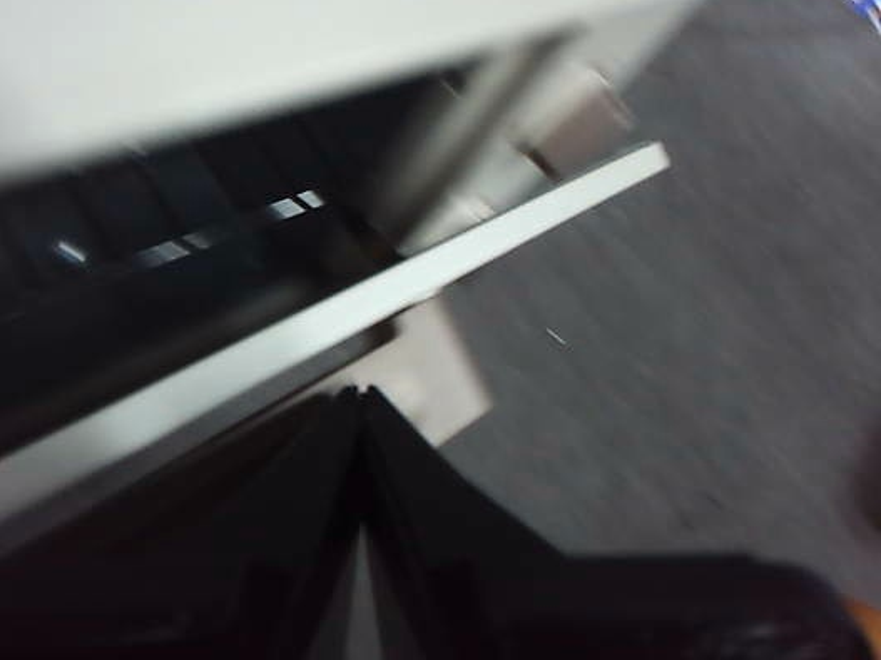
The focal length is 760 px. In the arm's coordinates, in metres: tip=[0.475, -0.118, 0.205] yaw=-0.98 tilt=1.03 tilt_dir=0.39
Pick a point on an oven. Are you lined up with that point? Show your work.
Oven: pixel (229, 10)
Where the gripper would land, going straight down: (202, 650)
Offset right in the picture: about -0.032 m, after correcting for the viewing angle (in raw pixels, the point is right of the landing spot)
Offset up in the picture: about 0.069 m
Picture right, in the arm's axes = (cos(yaw), sin(yaw)) = (cos(-0.98), sin(-0.98)) = (0.557, -0.830)
Picture up, in the arm's axes = (-sin(yaw), cos(yaw)) = (0.830, 0.557)
Move = offset right * picture right + offset up * picture up = -0.032 * (0.557, -0.830) + 0.069 * (0.830, 0.557) = (0.039, 0.065) m
Goal = tip + move = (0.475, -0.118) + (0.039, 0.065) = (0.514, -0.053) m
Length of the move = sqrt(0.039^2 + 0.065^2) = 0.076 m
Lined up (within 0.02 m)? 0.076 >= 0.02, so no
